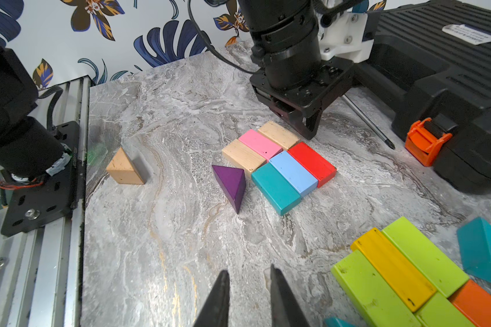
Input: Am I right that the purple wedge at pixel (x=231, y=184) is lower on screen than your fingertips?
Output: No.
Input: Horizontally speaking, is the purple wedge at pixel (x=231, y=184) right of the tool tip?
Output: no
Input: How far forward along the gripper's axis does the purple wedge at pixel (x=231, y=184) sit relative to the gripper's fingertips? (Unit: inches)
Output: 5 in ahead.
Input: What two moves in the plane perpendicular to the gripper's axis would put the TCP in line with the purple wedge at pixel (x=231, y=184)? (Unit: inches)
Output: It's 1 in to the left and 1 in down in the gripper's frame.
